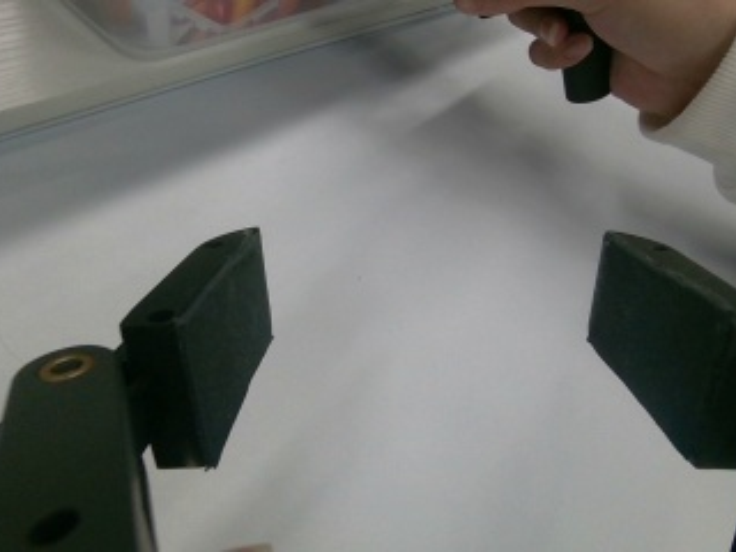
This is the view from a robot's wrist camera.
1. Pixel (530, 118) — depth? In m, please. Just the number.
0.317
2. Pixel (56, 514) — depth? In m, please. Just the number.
0.051
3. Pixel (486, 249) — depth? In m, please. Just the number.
0.241
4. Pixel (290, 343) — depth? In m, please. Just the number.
0.185
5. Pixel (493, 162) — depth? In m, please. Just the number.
0.281
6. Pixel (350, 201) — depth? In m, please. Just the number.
0.234
